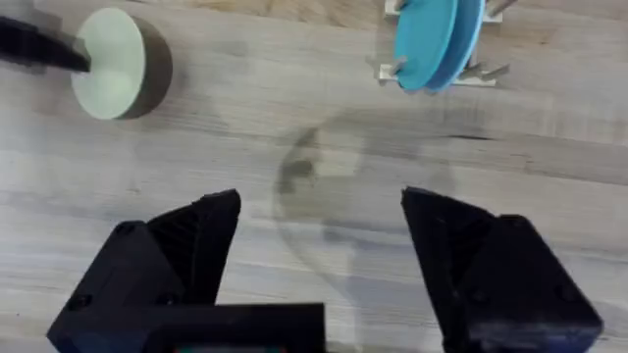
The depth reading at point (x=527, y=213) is 422 millimeters.
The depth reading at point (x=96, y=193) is 414 millimeters.
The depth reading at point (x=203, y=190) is 415 millimeters.
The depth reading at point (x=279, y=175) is 414 millimeters.
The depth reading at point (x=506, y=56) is 404 millimeters.
